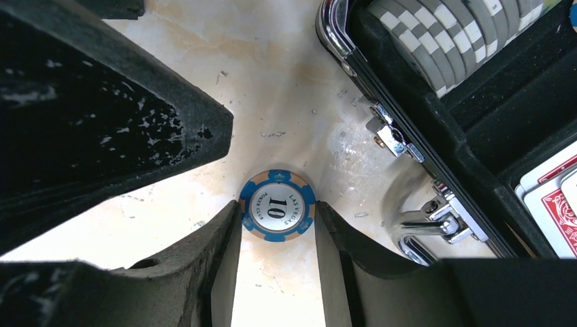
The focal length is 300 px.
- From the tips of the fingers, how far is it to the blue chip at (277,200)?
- approx. 4 mm
